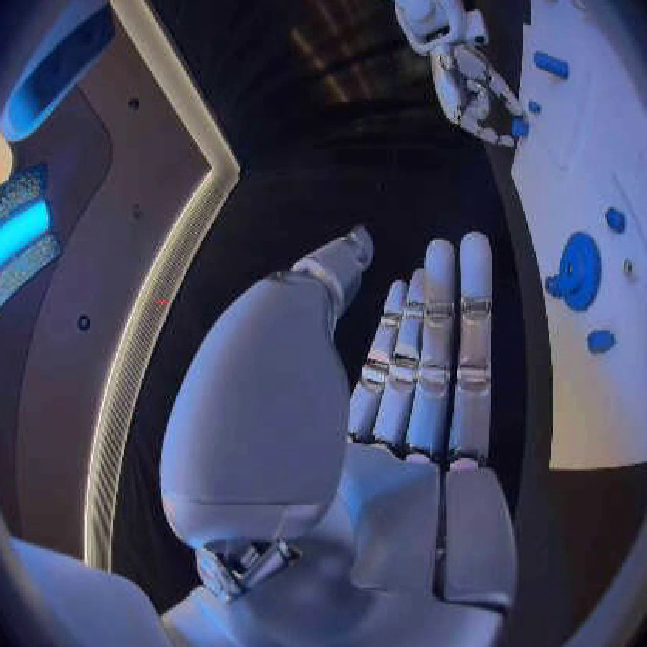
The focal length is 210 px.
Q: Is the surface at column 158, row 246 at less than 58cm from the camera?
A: No.
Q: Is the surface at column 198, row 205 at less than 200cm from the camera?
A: Yes.
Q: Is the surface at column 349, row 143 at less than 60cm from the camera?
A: No.
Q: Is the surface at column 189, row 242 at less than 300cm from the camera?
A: Yes.
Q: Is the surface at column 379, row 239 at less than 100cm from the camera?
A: Yes.
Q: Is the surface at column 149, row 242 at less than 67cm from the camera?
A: No.
